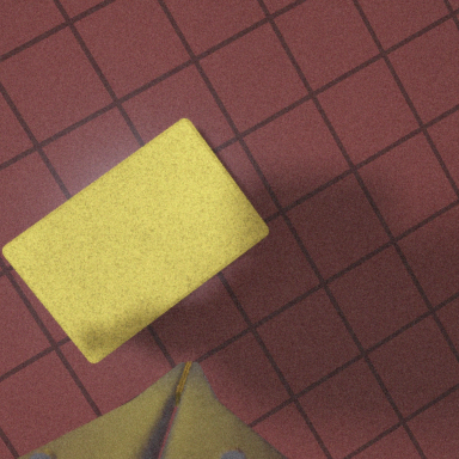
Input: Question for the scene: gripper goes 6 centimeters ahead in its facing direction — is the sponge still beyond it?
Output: No
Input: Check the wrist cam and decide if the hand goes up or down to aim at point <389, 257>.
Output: up
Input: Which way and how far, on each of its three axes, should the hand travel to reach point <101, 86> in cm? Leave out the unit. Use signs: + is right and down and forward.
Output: (-5.7, -13.5, 5.4)
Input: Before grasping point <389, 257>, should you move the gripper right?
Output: Yes
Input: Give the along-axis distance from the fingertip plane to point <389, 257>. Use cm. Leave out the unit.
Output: 6.9
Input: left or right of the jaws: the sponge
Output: left
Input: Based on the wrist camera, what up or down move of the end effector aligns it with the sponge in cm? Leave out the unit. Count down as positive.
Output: -4.9
